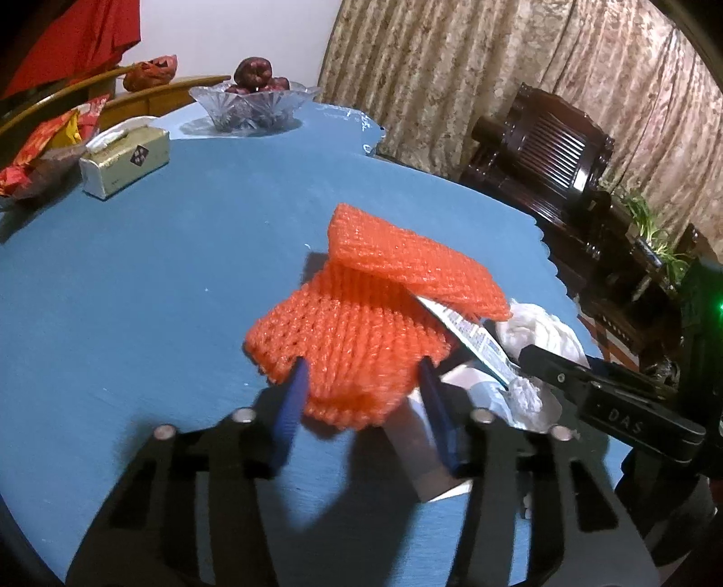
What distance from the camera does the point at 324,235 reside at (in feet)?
0.784

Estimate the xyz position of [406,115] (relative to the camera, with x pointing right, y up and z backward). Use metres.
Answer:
(0.320, 1.365, -1.772)

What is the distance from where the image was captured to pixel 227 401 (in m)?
0.126

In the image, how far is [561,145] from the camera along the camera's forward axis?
1.184 metres

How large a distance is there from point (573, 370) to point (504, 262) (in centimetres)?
18.9

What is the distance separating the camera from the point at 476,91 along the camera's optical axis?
1.433m

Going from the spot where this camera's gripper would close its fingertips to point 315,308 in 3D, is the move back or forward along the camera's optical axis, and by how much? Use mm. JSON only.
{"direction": "forward", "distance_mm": 20}

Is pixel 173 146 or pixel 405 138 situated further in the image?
pixel 405 138

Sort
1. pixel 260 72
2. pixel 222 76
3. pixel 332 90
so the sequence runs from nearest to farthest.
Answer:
pixel 260 72 → pixel 222 76 → pixel 332 90

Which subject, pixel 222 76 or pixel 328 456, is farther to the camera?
pixel 222 76

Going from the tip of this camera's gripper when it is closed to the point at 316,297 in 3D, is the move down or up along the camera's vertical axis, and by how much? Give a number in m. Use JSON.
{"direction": "up", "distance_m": 0.034}

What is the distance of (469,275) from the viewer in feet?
0.569

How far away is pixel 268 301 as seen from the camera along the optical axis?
6.99 inches

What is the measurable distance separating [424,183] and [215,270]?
287 millimetres

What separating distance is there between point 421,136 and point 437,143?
136 mm

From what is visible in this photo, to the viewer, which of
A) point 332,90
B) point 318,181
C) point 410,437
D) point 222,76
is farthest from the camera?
point 332,90

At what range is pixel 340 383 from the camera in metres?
0.122

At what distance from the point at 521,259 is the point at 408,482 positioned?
289 mm

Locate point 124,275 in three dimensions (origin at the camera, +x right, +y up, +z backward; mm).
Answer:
(-187, 16, -158)

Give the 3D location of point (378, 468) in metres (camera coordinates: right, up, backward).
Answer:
(0.007, -0.087, -0.121)

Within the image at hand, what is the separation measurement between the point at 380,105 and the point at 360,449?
228.6cm

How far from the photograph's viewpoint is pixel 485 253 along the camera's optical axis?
0.942 feet

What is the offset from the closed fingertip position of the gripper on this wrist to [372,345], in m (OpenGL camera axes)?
(0.005, 0.010, -0.007)

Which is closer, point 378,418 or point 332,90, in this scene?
point 378,418

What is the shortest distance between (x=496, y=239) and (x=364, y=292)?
0.780ft

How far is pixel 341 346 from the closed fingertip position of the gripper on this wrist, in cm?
1.6

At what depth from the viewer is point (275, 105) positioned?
0.386m
